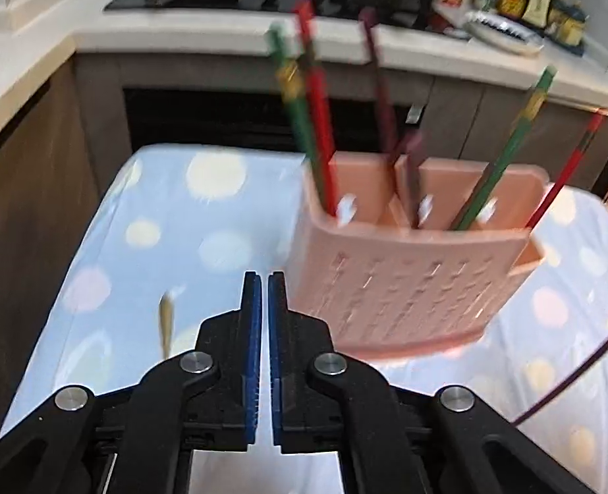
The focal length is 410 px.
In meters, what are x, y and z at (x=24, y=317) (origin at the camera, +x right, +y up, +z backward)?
(-0.444, -0.135, -0.538)

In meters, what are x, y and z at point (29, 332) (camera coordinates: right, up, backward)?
(-0.447, -0.163, -0.557)

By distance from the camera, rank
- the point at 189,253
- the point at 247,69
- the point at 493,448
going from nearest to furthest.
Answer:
1. the point at 493,448
2. the point at 189,253
3. the point at 247,69

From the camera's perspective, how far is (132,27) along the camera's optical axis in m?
0.567

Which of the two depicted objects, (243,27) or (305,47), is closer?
(305,47)

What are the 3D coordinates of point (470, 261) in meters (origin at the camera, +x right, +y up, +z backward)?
(0.099, -0.011, -0.229)

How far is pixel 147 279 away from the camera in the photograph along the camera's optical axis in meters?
0.328

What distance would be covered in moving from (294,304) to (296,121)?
0.394 feet

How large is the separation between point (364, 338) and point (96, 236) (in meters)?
0.256

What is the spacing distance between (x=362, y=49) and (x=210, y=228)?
44.9cm

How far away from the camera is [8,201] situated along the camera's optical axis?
0.468 metres

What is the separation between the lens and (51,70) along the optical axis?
0.505 m

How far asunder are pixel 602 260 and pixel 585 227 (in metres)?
0.057

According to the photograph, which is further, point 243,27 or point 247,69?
point 247,69

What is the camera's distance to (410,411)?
0.255 feet

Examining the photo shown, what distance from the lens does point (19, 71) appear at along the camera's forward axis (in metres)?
0.435

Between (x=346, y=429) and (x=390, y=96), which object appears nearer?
(x=346, y=429)

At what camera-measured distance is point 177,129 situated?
0.749m

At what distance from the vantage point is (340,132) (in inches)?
30.68

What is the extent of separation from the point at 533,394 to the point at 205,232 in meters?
0.340

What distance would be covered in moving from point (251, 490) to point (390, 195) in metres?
0.217

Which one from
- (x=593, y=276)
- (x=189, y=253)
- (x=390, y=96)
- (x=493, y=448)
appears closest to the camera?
(x=493, y=448)

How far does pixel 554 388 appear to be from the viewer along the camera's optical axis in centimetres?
30.7
